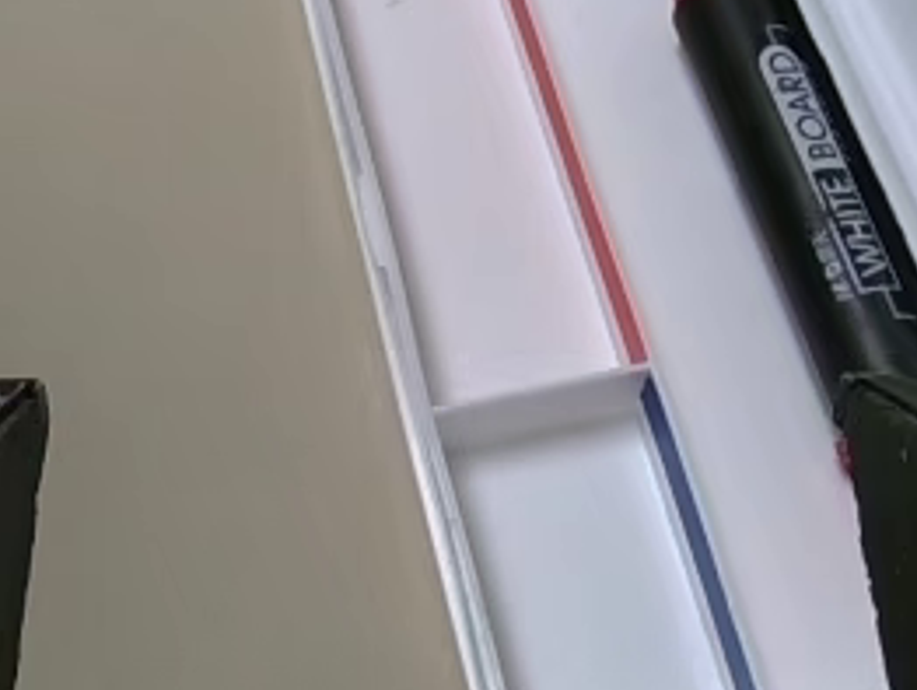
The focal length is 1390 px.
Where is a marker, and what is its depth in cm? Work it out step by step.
Position in the image: (866, 316)
Edges: (754, 210), (867, 163)
Size in pixels = sqrt((867 - 754)**2 + (210 - 163)**2) = 122 px
Real size ~ 1.9 cm
Distance = focal length * real size / size in pixels = 1390 * 1.9 / 122 = 21.6 cm
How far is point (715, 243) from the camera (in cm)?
23.7
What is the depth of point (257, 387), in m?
0.23
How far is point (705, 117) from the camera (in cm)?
24.9
